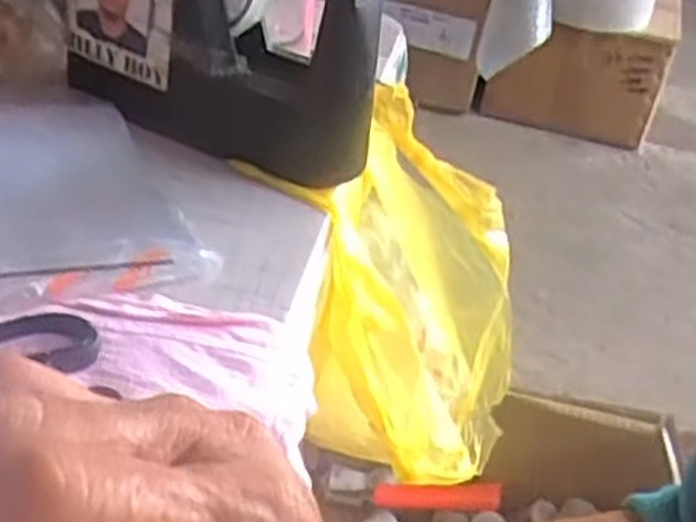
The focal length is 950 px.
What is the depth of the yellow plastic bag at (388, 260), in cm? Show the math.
Endpoints: (375, 89), (480, 475)
Physical size ≈ 22.0 cm
Apparent size = √((480 − 375)² + (475 − 89)²) = 400 px
Depth = focal length × physical size ÷ apparent size = 950 × 22.0 ÷ 400 = 52.2 cm
